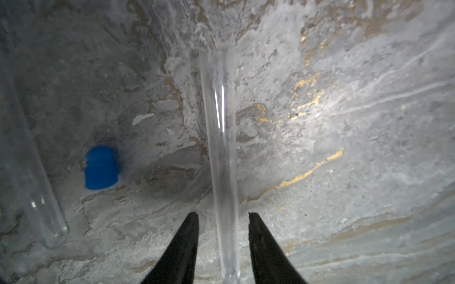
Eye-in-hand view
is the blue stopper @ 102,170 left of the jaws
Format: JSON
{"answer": true}
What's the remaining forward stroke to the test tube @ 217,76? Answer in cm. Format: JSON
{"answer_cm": 2.2}
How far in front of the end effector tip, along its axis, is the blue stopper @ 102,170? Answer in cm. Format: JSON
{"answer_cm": 1.1}
